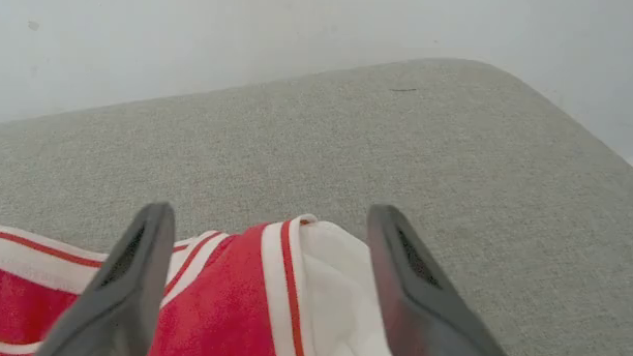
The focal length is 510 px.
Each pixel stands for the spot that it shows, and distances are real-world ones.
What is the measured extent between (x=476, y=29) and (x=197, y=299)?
0.50 metres

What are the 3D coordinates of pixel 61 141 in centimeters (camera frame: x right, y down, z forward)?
(-19.3, -2.7, 36.9)

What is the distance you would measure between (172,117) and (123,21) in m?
0.18

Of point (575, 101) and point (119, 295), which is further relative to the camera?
point (575, 101)

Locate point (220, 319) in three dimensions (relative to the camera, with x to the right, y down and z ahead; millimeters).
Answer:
(-37, 53, 193)

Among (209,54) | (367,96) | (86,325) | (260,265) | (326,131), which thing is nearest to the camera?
(86,325)

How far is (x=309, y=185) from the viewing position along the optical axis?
1.011 ft

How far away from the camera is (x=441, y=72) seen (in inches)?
17.75

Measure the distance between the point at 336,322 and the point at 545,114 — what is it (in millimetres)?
259

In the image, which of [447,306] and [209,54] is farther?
[209,54]

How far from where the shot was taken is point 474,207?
29.2cm

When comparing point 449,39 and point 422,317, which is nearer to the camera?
point 422,317

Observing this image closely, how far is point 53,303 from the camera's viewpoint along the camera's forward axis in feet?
0.72

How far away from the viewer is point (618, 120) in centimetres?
70.5

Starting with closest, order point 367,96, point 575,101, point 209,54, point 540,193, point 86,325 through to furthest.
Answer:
point 86,325, point 540,193, point 367,96, point 209,54, point 575,101

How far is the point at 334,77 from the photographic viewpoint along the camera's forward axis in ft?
1.48

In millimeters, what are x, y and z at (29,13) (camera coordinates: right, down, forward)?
(-292, -166, 485)

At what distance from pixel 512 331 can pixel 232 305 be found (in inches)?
4.71

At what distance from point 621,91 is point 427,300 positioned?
2.324 feet

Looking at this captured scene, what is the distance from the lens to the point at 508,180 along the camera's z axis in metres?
0.31

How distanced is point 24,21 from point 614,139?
2.456ft

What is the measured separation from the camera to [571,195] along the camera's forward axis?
0.30 meters

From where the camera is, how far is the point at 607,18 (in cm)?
60.7
